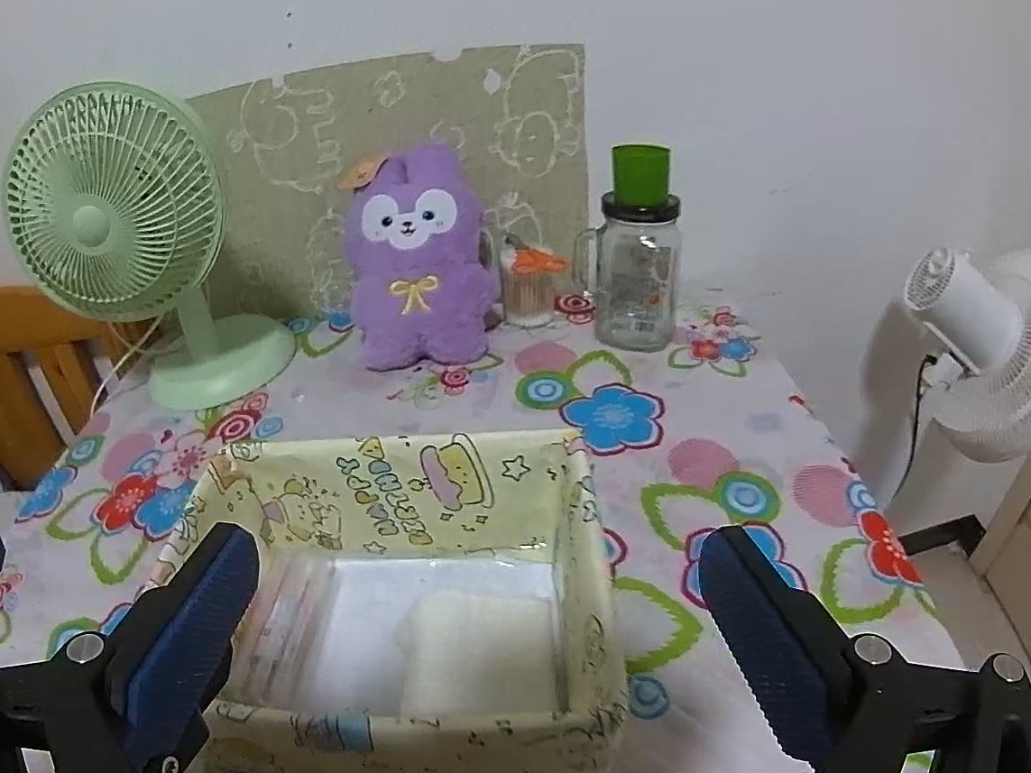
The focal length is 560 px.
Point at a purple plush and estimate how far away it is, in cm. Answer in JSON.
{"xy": [424, 291], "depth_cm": 49.5}
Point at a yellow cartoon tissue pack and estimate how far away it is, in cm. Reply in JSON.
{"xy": [428, 633], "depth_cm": 24.8}
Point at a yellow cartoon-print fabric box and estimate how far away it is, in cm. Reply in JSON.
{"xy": [483, 495], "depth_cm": 28.5}
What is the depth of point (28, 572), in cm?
31.6
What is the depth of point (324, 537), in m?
0.305
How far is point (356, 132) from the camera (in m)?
0.541
